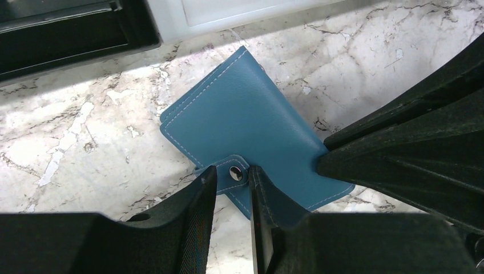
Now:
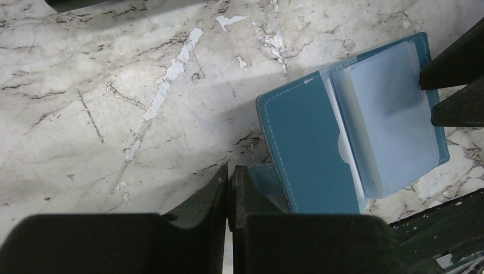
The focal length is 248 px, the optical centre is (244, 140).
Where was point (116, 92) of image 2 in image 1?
[9, 162]
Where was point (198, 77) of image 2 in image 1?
[90, 146]
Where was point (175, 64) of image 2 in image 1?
[67, 135]
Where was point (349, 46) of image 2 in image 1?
hidden
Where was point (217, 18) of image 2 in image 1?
[107, 93]
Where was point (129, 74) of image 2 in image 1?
[22, 145]
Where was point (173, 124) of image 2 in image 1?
[67, 189]
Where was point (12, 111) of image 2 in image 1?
out of view
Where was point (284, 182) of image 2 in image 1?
hidden
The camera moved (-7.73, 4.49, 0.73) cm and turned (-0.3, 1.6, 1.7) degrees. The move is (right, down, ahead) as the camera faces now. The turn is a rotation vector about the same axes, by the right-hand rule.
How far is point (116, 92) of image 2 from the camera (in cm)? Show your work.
Same point in image 1: (9, 162)
Lens distortion: small
Corrected for the turn = (9, 162) rotated by (0.3, -1.6, -1.7) degrees = (-4, 169)
Parallax in x = -4 - 116 = -120 px
Pixels from centre = -4 - 244 = -248 px
Depth = (focal length · move right - pixels from centre · move ahead) / parallax = (248 · (-7.73) - (-248) · 0.73) / (-120) = (-1917.04 - (-181.04)) / (-120) = -1736 / (-120) = 14.5 cm
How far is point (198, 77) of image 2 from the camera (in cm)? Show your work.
Same point in image 1: (90, 146)
Lens distortion: small
Corrected for the turn = (90, 146) rotated by (0.3, -1.6, -1.7) degrees = (80, 150)
Parallax in x = 80 - 198 = -118 px
Pixels from centre = 80 - 244 = -164 px
Depth = (focal length · move right - pixels from centre · move ahead) / parallax = (248 · (-7.73) - (-164) · 0.73) / (-118) = (-1917.04 - (-119.72)) / (-118) = -1797.32 / (-118) = 15.2 cm
